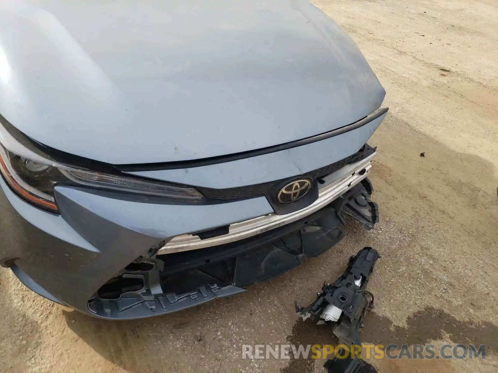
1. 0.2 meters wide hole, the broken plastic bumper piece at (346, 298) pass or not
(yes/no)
no
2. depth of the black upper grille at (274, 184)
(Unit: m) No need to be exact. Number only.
1.9
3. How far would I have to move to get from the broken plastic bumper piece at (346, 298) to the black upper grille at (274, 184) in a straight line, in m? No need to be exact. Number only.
0.8
